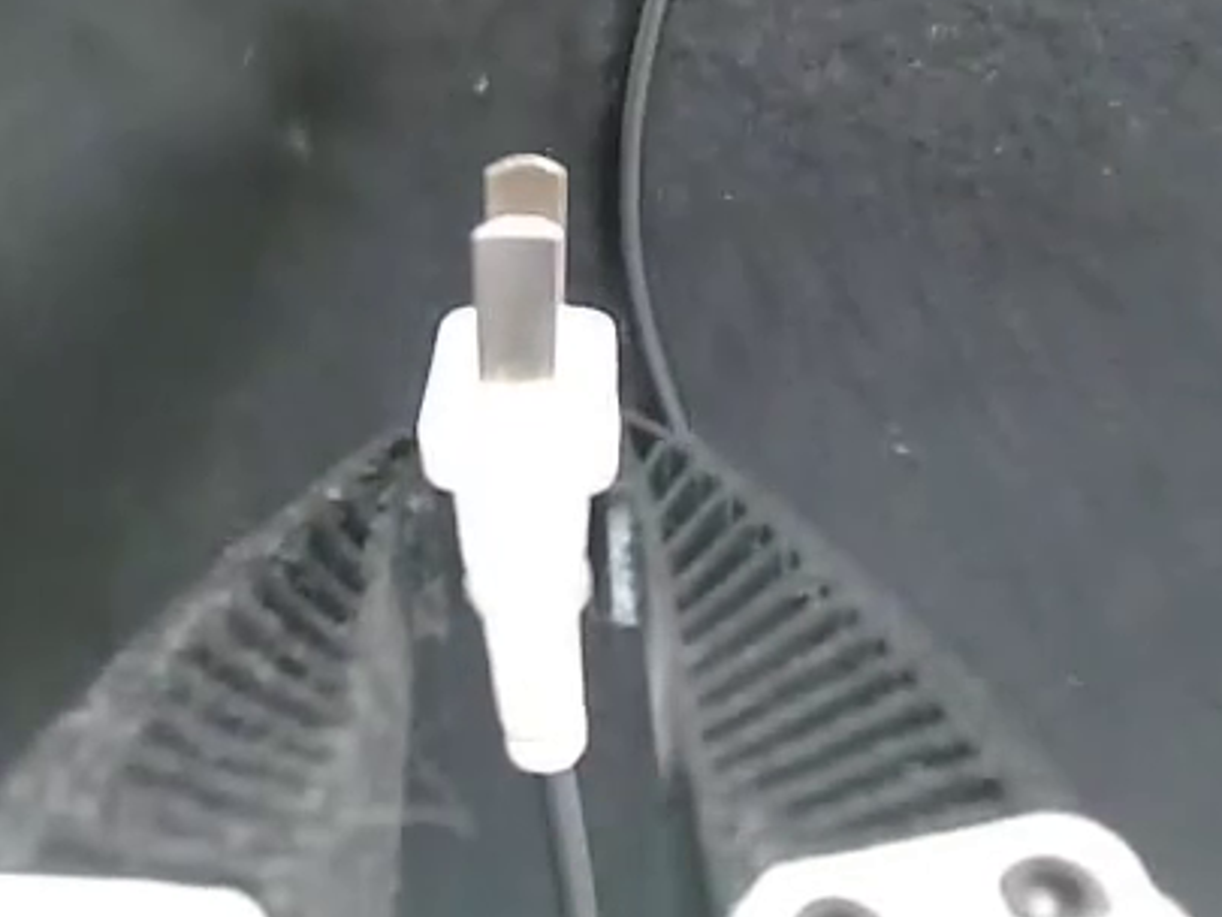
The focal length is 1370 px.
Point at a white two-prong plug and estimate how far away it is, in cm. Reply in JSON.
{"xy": [517, 429], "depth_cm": 11.6}
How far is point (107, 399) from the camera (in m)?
0.157
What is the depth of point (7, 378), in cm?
15.5
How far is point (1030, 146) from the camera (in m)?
0.188
